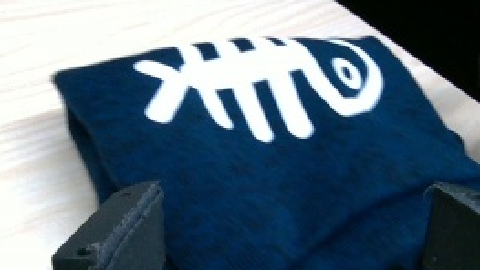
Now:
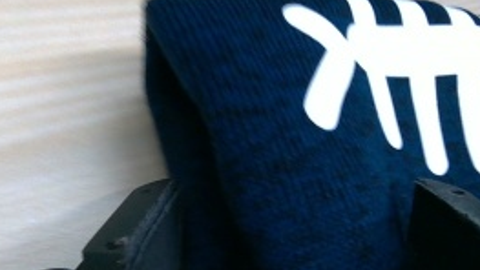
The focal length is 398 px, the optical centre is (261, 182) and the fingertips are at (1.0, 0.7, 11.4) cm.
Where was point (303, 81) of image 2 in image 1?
[146, 99]
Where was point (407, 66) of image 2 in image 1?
[228, 80]
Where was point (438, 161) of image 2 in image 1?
[264, 134]
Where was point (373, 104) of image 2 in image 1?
[203, 106]
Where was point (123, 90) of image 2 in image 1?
[58, 134]
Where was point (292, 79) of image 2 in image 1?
[139, 100]
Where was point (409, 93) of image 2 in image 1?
[234, 97]
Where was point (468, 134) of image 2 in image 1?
[283, 113]
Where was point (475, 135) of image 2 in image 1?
[288, 113]
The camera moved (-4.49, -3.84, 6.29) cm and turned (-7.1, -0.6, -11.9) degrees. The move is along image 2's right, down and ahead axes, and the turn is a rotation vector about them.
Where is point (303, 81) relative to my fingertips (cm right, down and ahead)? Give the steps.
Match in image 1: (146, 99)
Lens distortion: small
With the camera's turn undone = (146, 99) rotated by (7.1, 0.6, 11.9) degrees = (172, 24)
Shift in x = 172 − 303 = -131 px
Pixels from centre = 172 − 261 = -89 px
Depth = (focal length × move right − pixels from centre × move ahead) / shift = (398 × (-4.49) − (-89) × 6.29) / (-131) = (-1787.02 − (-559.81)) / (-131) = -1227.21 / (-131) = 9.4 cm
Right of the camera = (x − centre x) × depth / focal length = (303 − 261) × 9.4 / 398 = 1.0 cm
Down from the camera = (y − centre y) × depth / focal length = (81 − 182) × 9.4 / 398 = -2.4 cm
Offset = (right, down, depth) − fingertips = (1.0, -2.4, 9.4) − (1.0, 0.7, 11.4) = (0.0, -3.1, -2.0) cm
Would closing now pinch that exact spot? no
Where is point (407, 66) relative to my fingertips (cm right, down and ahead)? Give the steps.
Match in image 1: (228, 80)
Lens distortion: small
With the camera's turn undone = (228, 80) rotated by (7.1, 0.6, 11.9) degrees = (259, 21)
Shift in x = 259 − 407 = -148 px
Pixels from centre = 259 − 261 = -2 px
Depth = (focal length × move right − pixels from centre × move ahead) / shift = (398 × (-4.49) − (-2) × 6.29) / (-148) = (-1787.02 − (-12.58)) / (-148) = -1774.44 / (-148) = 12.0 cm
Right of the camera = (x − centre x) × depth / focal length = (407 − 261) × 12.0 / 398 = 4.4 cm
Down from the camera = (y − centre y) × depth / focal length = (66 − 182) × 12.0 / 398 = -3.5 cm
Offset = (right, down, depth) − fingertips = (4.4, -3.5, 12.0) − (1.0, 0.7, 11.4) = (3.4, -4.2, 0.6) cm
Would closing now pinch that exact spot? no
